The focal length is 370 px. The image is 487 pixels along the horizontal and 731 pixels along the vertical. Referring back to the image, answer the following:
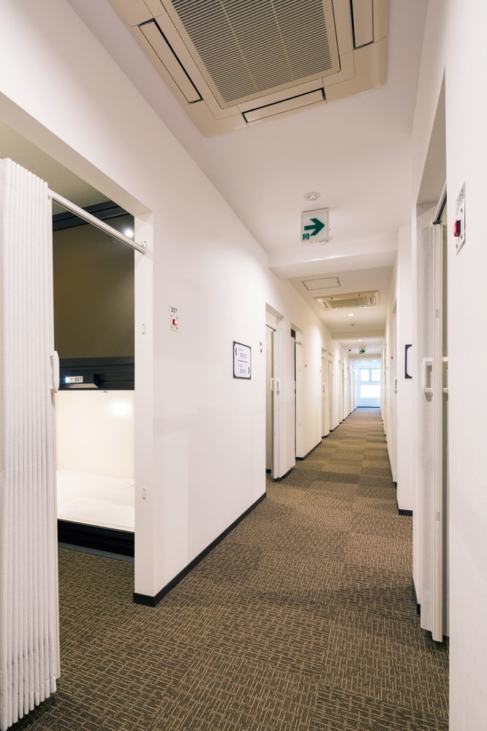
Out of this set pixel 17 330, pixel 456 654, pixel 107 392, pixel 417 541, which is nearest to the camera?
pixel 456 654

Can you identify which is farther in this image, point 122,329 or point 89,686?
point 122,329

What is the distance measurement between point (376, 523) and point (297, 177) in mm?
3247

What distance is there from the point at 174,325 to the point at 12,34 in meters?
1.52

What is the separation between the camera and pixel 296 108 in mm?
2234

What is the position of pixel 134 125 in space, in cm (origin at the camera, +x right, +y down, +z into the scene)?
(-62, -136, 210)

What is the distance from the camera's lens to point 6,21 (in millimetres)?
1339

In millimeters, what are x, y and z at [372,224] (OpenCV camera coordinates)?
(1353, -1483, 3873)

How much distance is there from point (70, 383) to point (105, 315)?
67cm

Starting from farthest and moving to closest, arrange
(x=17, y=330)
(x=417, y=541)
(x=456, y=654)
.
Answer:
(x=417, y=541), (x=17, y=330), (x=456, y=654)

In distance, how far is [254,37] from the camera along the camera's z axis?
1.77m

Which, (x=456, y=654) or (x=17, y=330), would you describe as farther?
(x=17, y=330)

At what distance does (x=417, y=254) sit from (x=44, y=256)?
1.89m

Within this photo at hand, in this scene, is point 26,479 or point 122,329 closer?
point 26,479

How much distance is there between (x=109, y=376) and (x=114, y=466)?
1195 mm

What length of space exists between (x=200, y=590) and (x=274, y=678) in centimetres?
84

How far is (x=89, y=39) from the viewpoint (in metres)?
1.76

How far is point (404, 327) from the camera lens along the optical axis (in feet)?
12.9

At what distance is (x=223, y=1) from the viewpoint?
1.59m

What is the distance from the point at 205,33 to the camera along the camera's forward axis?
174 cm

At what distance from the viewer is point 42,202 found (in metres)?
1.53

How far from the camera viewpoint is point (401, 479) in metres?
3.82

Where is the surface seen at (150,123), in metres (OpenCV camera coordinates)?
(-0.56, -1.48, 2.25)
